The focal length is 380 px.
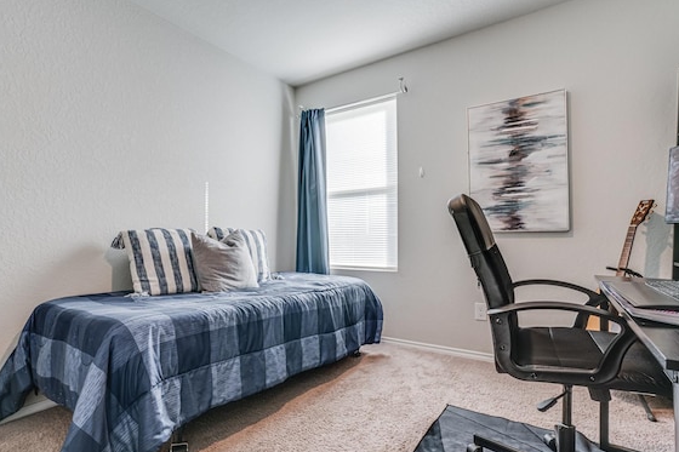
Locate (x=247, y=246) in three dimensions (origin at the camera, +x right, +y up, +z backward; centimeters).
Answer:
(-65, -15, -268)

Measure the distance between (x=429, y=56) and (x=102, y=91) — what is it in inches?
92.9

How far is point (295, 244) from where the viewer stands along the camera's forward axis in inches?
146

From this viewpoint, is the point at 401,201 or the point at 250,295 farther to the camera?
the point at 401,201

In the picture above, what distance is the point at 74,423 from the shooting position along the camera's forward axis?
4.21ft

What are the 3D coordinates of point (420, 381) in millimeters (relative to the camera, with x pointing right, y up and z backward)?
(499, -966, -2373)

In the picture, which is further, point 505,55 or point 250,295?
point 505,55

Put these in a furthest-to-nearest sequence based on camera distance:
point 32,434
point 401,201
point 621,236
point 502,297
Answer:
1. point 401,201
2. point 621,236
3. point 32,434
4. point 502,297

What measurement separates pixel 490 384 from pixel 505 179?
1.37 metres

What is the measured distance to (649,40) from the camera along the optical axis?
2.34m

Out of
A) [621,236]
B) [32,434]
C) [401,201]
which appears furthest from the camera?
[401,201]

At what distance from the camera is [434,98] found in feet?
10.0

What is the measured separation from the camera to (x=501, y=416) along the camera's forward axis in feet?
6.26

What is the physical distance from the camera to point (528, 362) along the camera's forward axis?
1.27 metres

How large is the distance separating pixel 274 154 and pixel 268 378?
2.23 m

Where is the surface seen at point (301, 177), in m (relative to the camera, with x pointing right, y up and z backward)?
(-0.36, 0.45, -3.59)

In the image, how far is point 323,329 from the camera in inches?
92.3

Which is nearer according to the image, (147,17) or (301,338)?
(301,338)

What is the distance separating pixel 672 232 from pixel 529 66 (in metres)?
1.36

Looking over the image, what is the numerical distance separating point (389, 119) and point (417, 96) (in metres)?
0.31

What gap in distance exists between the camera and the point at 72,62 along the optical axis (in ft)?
7.16

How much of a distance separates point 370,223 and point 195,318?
201 centimetres

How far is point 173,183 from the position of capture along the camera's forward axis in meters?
2.71
